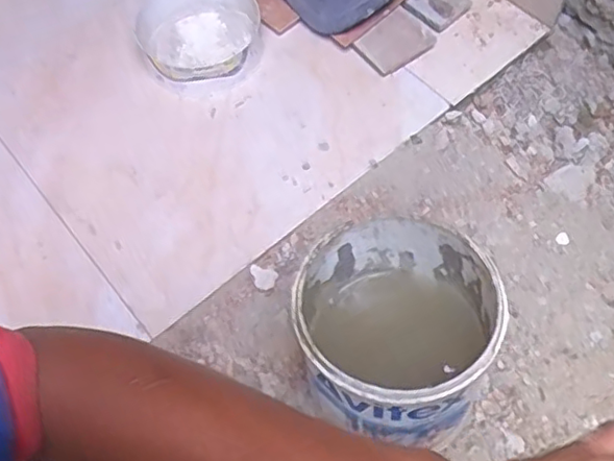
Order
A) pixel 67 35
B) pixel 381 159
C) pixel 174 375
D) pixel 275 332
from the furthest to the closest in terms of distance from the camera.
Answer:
pixel 67 35 > pixel 381 159 > pixel 275 332 > pixel 174 375

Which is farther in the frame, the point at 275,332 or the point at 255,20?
the point at 255,20

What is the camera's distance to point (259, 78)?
0.87 m

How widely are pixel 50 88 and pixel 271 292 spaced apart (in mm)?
457

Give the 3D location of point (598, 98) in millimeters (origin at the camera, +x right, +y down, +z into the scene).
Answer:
(388, -175, 866)

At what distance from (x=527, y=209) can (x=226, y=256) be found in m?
0.37

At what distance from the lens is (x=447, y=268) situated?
2.126 ft

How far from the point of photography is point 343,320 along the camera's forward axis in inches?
29.83

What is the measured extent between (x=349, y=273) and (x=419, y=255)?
2.93 inches

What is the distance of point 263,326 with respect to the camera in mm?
761

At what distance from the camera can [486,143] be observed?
0.84m

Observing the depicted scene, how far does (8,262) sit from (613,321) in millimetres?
703

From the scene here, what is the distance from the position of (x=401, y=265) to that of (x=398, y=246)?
3.5 centimetres

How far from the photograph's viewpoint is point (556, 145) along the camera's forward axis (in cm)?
84.6

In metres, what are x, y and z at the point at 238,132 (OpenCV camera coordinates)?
(-0.091, -0.129, 0.867)

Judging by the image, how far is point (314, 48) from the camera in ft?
2.96

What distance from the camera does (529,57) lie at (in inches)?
35.41

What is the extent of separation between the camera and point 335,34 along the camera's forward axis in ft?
2.96

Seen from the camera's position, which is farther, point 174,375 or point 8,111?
point 8,111

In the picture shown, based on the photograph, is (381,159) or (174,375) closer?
(174,375)

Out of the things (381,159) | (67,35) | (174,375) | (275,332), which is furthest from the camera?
(67,35)

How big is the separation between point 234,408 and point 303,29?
71.9 centimetres

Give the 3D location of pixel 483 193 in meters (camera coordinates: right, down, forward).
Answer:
(0.220, -0.046, 0.818)
